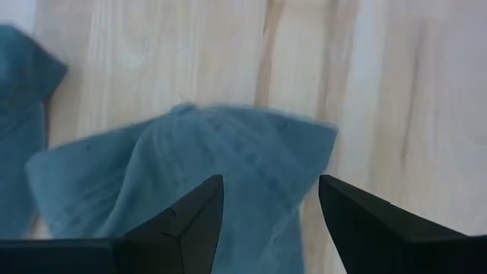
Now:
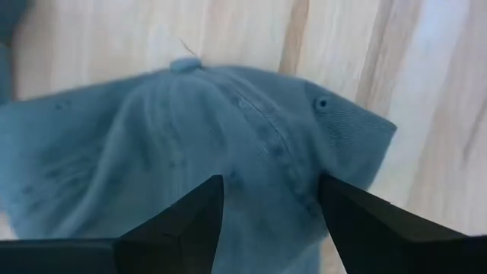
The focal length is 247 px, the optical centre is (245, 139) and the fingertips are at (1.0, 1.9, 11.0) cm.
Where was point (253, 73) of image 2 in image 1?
[234, 110]
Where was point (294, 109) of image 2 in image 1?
[263, 131]
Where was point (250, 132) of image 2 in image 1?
[231, 149]
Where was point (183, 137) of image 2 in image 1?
[183, 160]
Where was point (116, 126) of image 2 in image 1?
[133, 157]
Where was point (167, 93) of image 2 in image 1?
[170, 129]
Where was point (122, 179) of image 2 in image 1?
[140, 196]
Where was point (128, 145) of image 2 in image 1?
[142, 171]
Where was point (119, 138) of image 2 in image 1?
[135, 165]
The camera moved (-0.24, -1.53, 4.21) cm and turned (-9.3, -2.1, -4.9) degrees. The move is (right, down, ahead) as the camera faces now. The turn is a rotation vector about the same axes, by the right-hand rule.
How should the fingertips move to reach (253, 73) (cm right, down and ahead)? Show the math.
Match in image 1: (234, 110)
Lens distortion: small
With the camera's turn undone = (234, 110) rotated by (9.3, 2.1, 4.9) degrees = (247, 68)
Disparity in x = 247 - 253 = -6 px, too small to triangulate
Depth ≈ 13.7 cm
Right of the camera = (x - centre x) * depth / focal length = (253 - 245) * 13.7 / 247 = 0.4 cm
Down from the camera = (y - centre y) * depth / focal length = (73 - 139) * 13.7 / 247 = -3.7 cm
From the fingertips = (right, down, depth) - fingertips = (0.4, -3.7, 13.7) - (1.0, 1.9, 11.0) = (-0.6, -5.6, 2.7) cm
Would the fingertips close on that exact spot? no
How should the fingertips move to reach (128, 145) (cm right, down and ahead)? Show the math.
Match in image 1: (142, 171)
Lens distortion: small
With the camera's turn undone = (142, 171) rotated by (9.3, 2.1, 4.9) degrees = (152, 122)
Disparity in x = 152 - 128 = 24 px
Pixels from centre = 152 - 245 = -93 px
Depth = (focal length * move right - pixels from centre * move ahead) / disparity = (247 * (-0.24) - (-93) * 4.21) / 24 = (-59.28 - (-391.53)) / 24 = 332.25 / 24 = 13.8 cm
Right of the camera = (x - centre x) * depth / focal length = (128 - 245) * 13.8 / 247 = -6.5 cm
Down from the camera = (y - centre y) * depth / focal length = (145 - 139) * 13.8 / 247 = 0.3 cm
From the fingertips = (right, down, depth) - fingertips = (-6.5, 0.3, 13.8) - (1.0, 1.9, 11.0) = (-7.5, -1.6, 2.8) cm
Would the fingertips close on that exact spot? no
